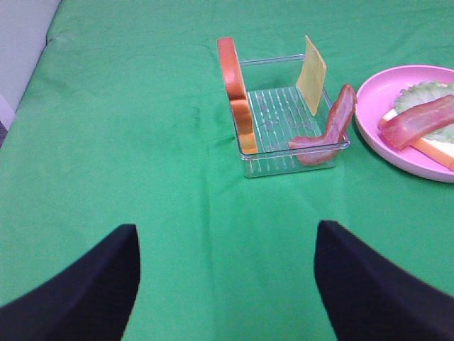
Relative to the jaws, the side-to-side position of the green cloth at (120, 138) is 145 mm left.
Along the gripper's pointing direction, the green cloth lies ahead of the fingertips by 379 mm.
